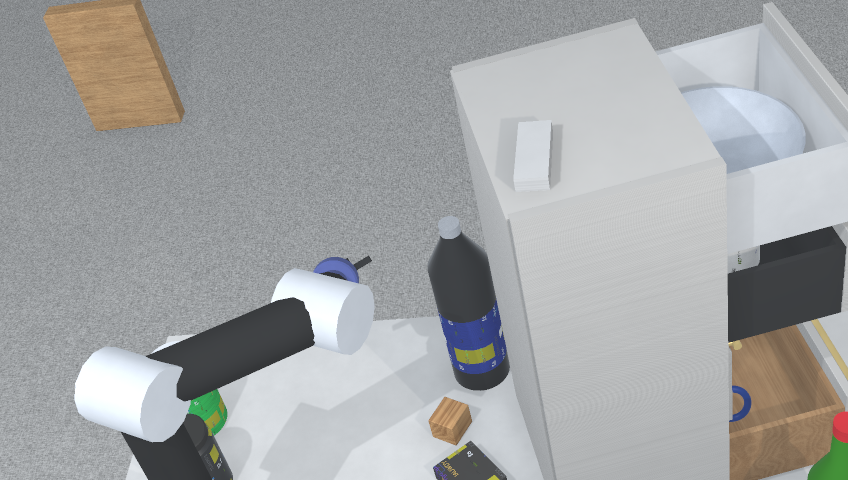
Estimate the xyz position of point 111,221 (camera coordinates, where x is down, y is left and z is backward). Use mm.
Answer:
(-53, 902, -3424)

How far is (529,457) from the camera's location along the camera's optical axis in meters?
1.706

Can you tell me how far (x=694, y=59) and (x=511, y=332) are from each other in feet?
1.350

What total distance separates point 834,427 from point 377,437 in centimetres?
71.6

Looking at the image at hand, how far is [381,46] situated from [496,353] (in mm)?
2215

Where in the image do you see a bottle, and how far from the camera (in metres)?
(468, 308), 1.687 metres

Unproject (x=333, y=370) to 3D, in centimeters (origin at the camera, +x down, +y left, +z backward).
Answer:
(20.9, 14.5, -189.6)

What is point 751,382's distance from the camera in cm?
171.1

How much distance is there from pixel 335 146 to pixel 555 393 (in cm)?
220.8

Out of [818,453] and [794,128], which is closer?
[794,128]

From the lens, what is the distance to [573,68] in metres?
1.343

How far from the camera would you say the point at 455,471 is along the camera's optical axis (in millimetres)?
1677

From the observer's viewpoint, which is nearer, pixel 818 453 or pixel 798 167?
pixel 798 167

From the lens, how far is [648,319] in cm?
131.2

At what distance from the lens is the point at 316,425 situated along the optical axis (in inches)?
71.68

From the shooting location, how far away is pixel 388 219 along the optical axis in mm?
3211

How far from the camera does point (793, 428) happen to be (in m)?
1.535

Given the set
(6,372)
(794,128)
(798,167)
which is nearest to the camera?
(798,167)
